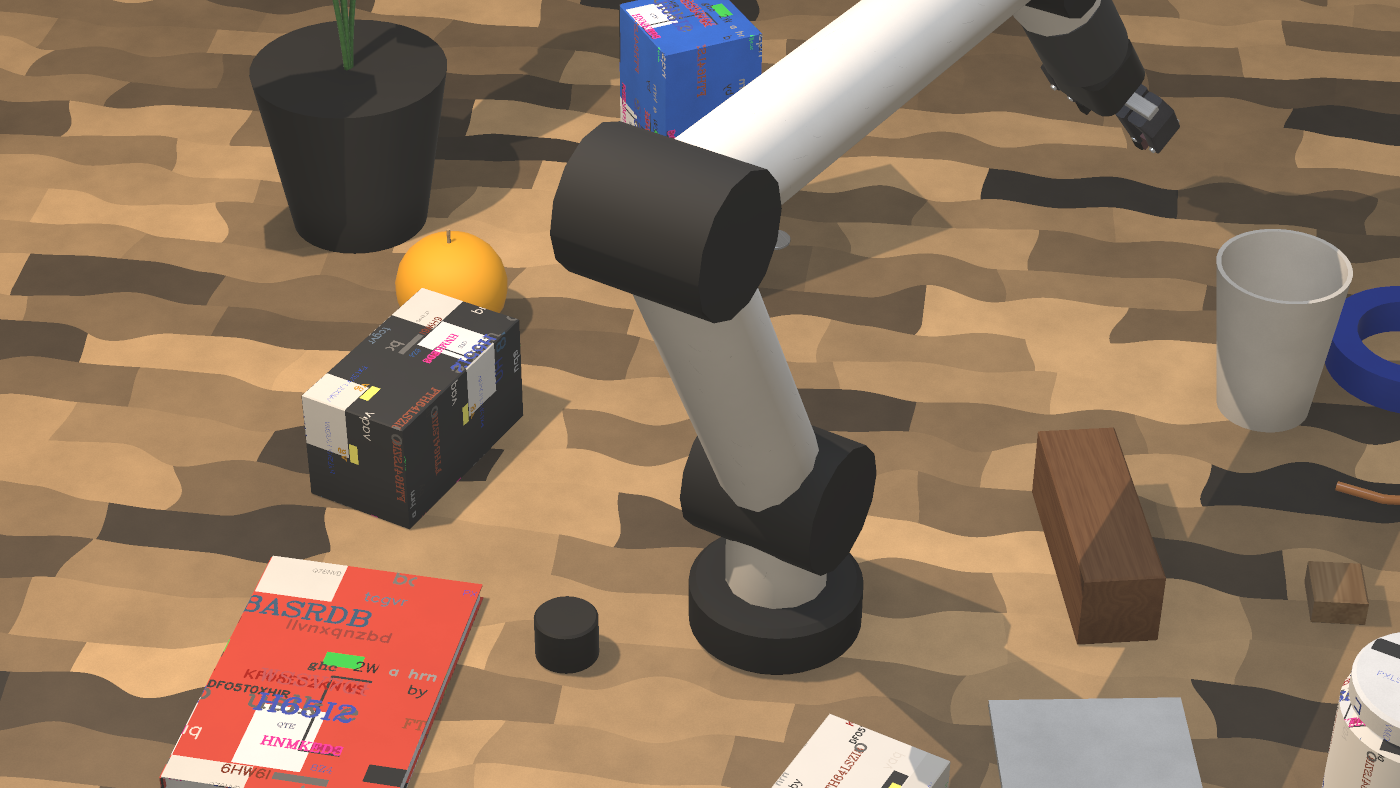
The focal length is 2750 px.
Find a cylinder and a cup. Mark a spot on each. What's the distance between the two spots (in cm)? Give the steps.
Cylinder: pixel (566, 634), depth: about 155.0 cm
Cup: pixel (1273, 333), depth: about 169.5 cm
Difference in the image plane: about 46.1 cm
Depth difference = 169.5 - 155.0 = 14.5 cm
Distance = sqrt(difference in the image plane^2 + depth difference^2) = sqrt(46.1^2 + 14.5^2) = 48.3 cm
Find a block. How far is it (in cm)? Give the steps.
Location: (1336, 593)
Edges: (1306, 591), (1366, 594)
Span in pixels = sqrt((1366 - 1306)^2 + (594 - 591)^2) = 60 px
Physical span: about 3.5 cm
Depth = focal length * physical span / span in pixels = 2750 * 3.5 / 60 = 160.4 cm
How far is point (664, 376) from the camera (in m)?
1.796
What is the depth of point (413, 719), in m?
1.520
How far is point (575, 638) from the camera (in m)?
1.550
